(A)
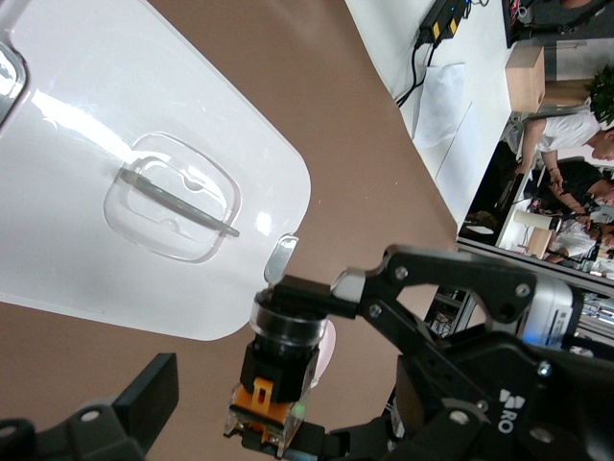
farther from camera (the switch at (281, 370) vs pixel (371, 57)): pixel (371, 57)
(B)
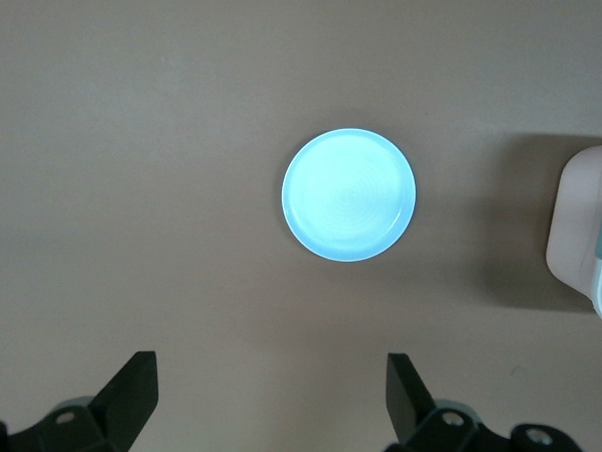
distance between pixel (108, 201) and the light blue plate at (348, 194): 350 mm
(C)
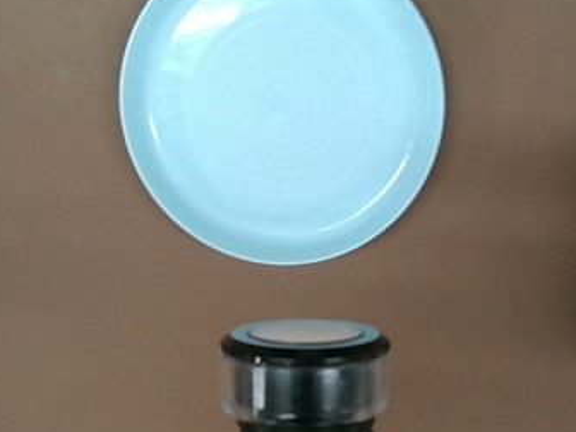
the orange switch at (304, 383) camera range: 123 mm
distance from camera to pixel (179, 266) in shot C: 433 mm
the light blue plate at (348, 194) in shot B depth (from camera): 558 mm
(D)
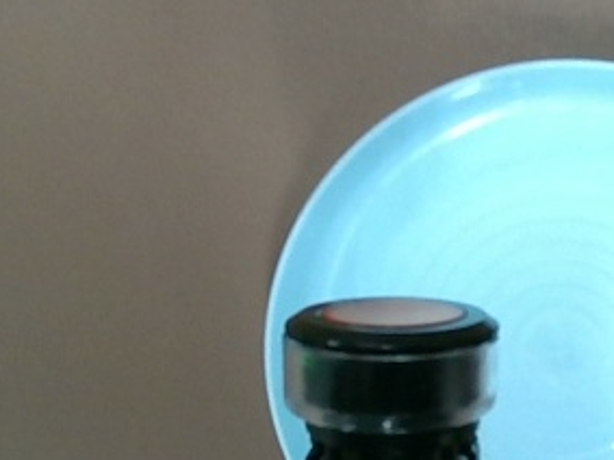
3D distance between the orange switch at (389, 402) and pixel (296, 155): 159 mm
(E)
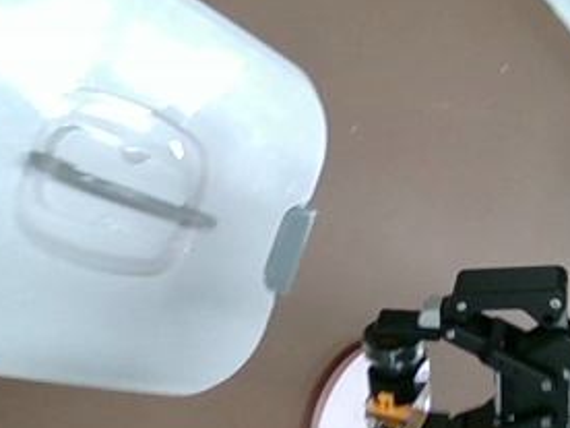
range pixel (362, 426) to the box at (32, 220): 617 mm
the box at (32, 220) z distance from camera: 426 mm
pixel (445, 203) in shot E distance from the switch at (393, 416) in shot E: 546 mm
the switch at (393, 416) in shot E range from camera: 464 mm
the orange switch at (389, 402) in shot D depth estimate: 126 mm
